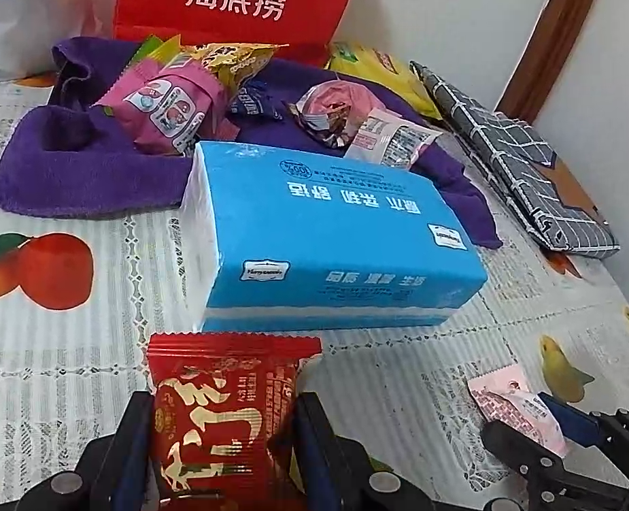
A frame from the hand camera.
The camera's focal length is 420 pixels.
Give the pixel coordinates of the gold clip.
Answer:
not visible
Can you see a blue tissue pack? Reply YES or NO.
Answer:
YES
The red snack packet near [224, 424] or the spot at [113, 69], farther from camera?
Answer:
the spot at [113, 69]
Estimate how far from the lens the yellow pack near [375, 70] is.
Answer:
47.7 cm
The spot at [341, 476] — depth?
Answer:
7.9 cm
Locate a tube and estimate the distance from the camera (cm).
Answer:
no tube visible
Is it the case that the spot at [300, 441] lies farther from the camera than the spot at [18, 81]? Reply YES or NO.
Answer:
NO
